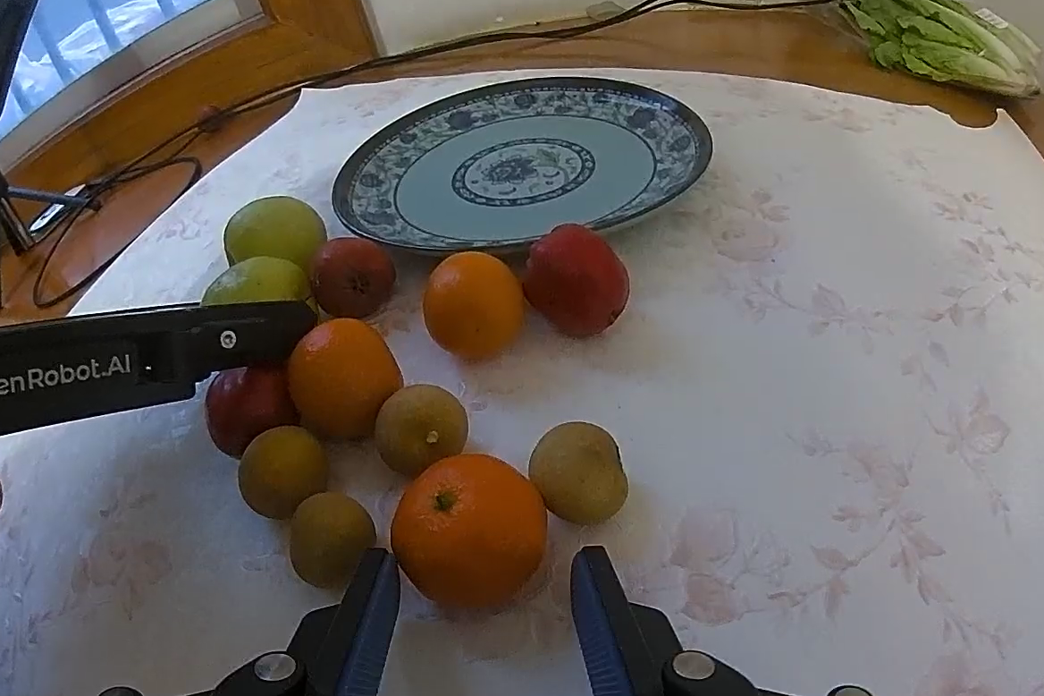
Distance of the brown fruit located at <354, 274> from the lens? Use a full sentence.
The camera is separated from the brown fruit located at <354, 274> by 18.8 centimeters.
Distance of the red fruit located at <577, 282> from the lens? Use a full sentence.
The camera is separated from the red fruit located at <577, 282> by 15.7 centimeters.
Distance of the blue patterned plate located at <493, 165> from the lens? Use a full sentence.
The camera is separated from the blue patterned plate located at <493, 165> by 24.9 centimeters.
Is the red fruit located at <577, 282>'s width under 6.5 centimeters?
yes
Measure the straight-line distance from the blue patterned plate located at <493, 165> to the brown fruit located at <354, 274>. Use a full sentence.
The 3D distance between the blue patterned plate located at <493, 165> and the brown fruit located at <354, 274> comes to 10.7 centimeters.
